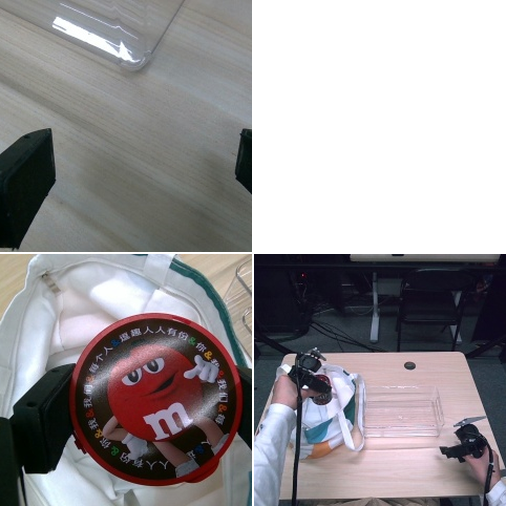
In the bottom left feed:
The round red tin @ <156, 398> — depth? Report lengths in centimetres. About 7.8 cm.
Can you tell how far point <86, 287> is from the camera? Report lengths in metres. Roughly 0.257 m.
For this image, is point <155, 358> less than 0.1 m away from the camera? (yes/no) Yes.
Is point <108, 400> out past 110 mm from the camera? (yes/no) No.
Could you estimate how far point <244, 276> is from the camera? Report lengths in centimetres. About 27.3 cm from the camera.
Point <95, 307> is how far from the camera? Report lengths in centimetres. Maybe 26.7 cm.
